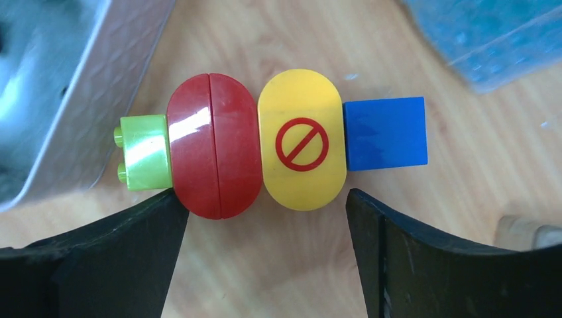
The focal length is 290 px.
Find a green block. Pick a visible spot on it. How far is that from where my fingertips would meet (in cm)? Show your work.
Where the fingertips would meet: at (266, 191), depth ≈ 14.9 cm
Green block: at (141, 134), depth ≈ 12.0 cm
Ahead = object depth - fingertip depth = 12.0 - 14.9 = -2.9 cm
Right of the fingertips ≈ -5.2 cm
Down from the fingertips ≈ -2.8 cm
Total distance = √(ahead² + right² + down²) = √((-2.9)² + (-5.2)² + (-2.8)²) = 6.6 cm
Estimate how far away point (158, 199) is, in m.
0.120
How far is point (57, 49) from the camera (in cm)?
14.1
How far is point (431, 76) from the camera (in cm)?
16.5
